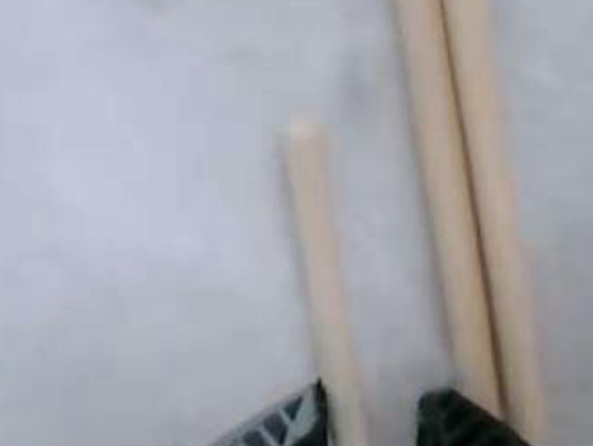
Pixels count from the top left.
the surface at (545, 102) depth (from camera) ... 4.1 in.
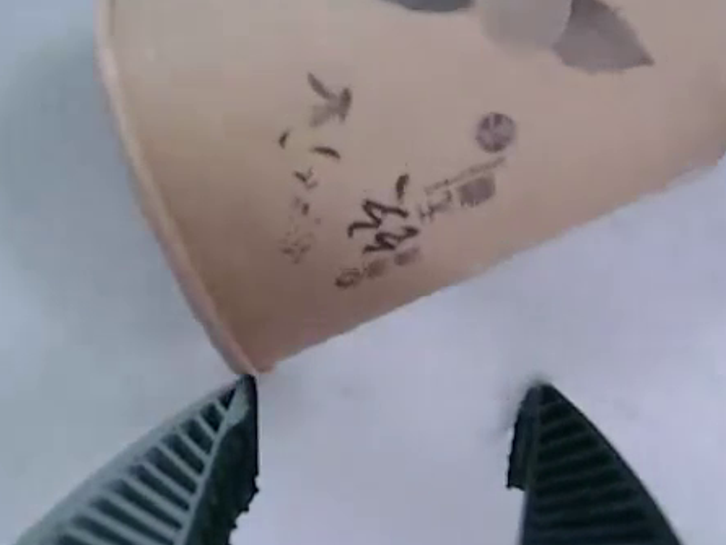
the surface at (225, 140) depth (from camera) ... 4.2 in.
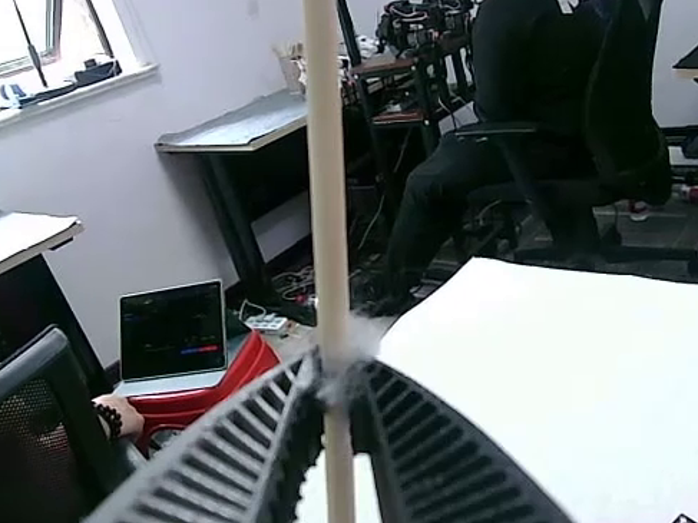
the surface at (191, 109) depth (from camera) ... 104.5 in.
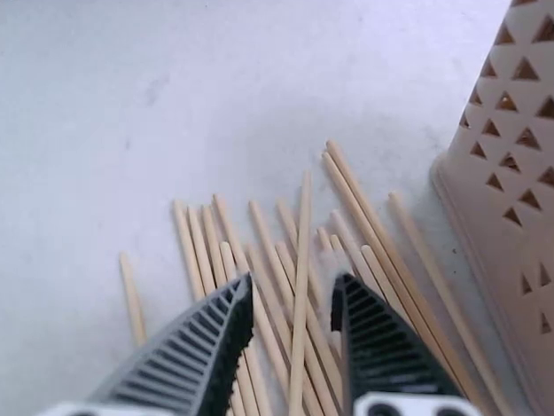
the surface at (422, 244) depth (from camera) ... 8.0 in.
